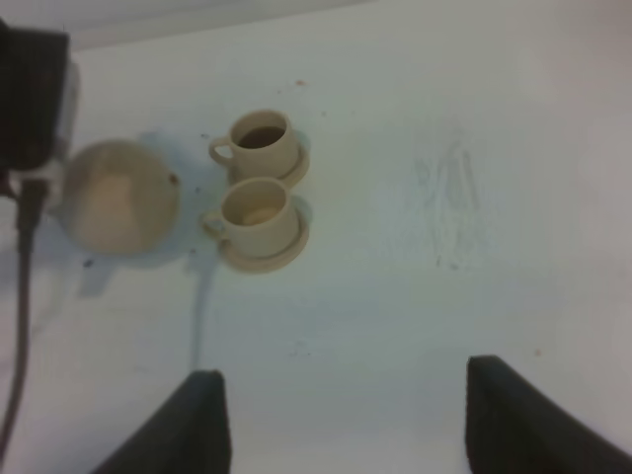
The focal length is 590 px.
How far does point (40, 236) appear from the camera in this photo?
1.784 ft

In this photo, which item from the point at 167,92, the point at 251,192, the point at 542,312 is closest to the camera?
the point at 542,312

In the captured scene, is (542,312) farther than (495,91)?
No

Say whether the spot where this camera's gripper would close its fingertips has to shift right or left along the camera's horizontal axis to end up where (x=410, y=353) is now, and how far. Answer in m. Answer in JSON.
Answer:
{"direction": "right", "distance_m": 0.060}

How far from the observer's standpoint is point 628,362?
1.192 feet

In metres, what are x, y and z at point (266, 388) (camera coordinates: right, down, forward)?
(-0.032, 0.099, 0.399)

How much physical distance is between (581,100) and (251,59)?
0.350 m

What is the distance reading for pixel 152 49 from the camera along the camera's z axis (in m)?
0.734

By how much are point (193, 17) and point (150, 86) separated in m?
0.125

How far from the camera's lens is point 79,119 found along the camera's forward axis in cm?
66.0

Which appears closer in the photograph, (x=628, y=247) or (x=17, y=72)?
(x=17, y=72)

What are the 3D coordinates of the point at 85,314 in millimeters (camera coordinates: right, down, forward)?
(-180, 58, 473)

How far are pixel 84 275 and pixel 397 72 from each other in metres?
0.358

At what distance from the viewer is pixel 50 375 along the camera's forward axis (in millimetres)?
440

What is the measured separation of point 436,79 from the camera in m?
0.589

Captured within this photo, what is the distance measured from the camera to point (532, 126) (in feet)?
1.699

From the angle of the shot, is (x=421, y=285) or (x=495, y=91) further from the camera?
(x=495, y=91)

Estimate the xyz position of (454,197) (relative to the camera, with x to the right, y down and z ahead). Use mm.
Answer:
(114, -36, 482)

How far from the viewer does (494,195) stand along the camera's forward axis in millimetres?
475

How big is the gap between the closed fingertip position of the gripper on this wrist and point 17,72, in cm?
24.2

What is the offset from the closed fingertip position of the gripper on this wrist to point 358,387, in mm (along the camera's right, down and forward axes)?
(25, 65, 267)

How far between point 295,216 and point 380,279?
0.085 metres

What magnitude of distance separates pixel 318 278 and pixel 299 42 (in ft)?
1.126

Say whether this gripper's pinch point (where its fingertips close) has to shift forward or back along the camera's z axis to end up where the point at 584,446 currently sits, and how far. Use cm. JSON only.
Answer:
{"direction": "back", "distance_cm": 2.4}

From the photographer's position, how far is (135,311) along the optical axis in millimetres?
465

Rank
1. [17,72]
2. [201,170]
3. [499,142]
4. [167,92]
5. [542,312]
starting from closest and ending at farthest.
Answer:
[17,72]
[542,312]
[499,142]
[201,170]
[167,92]

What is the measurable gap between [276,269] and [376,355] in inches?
4.40
